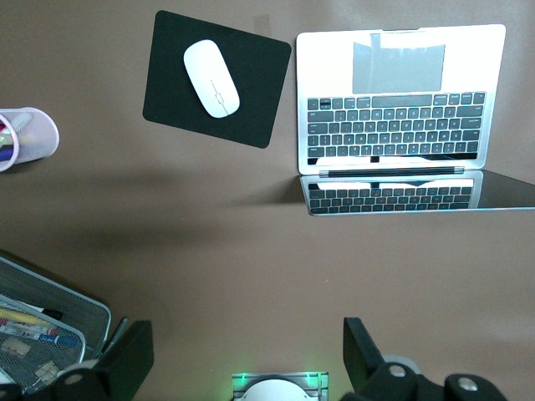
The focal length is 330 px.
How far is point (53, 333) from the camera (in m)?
0.568
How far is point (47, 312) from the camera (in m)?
0.566
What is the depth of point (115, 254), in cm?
58.7
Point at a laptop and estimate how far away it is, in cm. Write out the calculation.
Location: (396, 104)
Endpoints: (298, 124), (492, 117)
Apparent span = √((492 - 298)² + (124 - 117)²) = 194 px
Real span ≈ 30.1 cm
Distance = focal length × real span / apparent span = 330 × 30.1 / 194 = 51.2 cm
